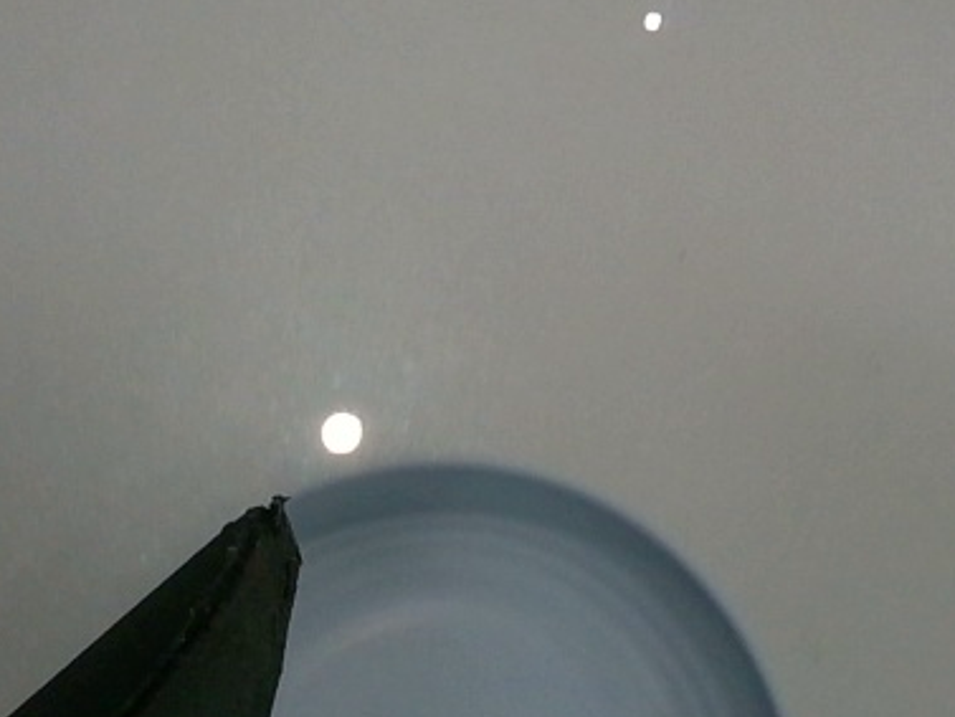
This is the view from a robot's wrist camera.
[request] Estimate how far the plate at (x=510, y=697) sits to the left or right of the gripper tips. Tell me briefly.
[reply] About 3 centimeters left.
[request] Vertical offset of the plate at (x=510, y=697) w.r.t. gripper axis, gripper frame. Tell me briefly.
[reply] Move 19 centimeters down.
[request] How far ahead of the fingertips, in the direction they point, is the plate at (x=510, y=697)? Tell me briefly.
[reply] Roughly 12 centimeters.
